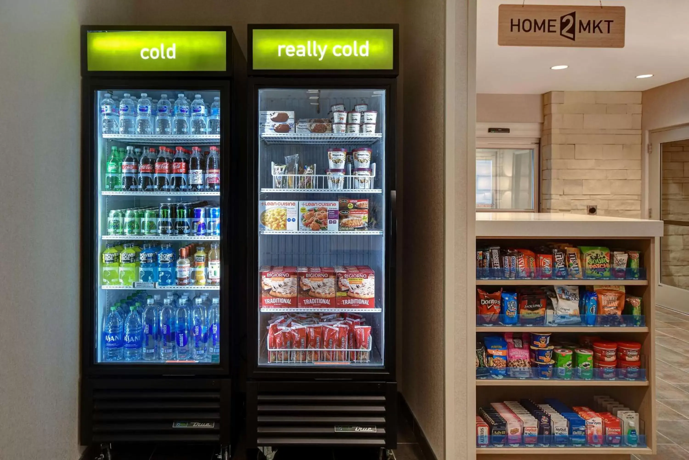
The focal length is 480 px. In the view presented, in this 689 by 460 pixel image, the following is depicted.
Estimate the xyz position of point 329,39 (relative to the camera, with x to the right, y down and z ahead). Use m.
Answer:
(-0.07, -0.96, 2.41)

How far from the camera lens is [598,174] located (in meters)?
7.24

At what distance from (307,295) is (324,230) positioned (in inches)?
14.5

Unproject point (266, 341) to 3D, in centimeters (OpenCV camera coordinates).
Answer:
(-44, 63, 269)

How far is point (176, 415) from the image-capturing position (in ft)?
8.05

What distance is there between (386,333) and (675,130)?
6494mm

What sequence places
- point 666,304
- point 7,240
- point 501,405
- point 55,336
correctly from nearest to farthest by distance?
1. point 7,240
2. point 55,336
3. point 501,405
4. point 666,304

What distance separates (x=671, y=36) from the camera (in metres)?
4.82

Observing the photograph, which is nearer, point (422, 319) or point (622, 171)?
point (422, 319)

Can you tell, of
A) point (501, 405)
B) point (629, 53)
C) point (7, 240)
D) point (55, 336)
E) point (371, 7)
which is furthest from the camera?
point (629, 53)

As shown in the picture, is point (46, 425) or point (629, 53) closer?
point (46, 425)

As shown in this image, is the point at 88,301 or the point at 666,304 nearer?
the point at 88,301

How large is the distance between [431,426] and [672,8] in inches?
162

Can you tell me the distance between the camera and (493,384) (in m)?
2.46

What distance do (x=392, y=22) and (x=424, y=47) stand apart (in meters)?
0.63

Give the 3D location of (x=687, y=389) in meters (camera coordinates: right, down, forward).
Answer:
(2.70, 1.25, 3.77)

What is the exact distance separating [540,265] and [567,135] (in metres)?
5.45

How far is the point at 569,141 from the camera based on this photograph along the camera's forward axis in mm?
7180

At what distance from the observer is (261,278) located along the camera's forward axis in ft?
8.51

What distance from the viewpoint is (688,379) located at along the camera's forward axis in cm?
400

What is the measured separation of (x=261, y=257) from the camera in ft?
9.30

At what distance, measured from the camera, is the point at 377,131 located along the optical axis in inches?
106

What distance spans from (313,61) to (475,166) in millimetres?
957
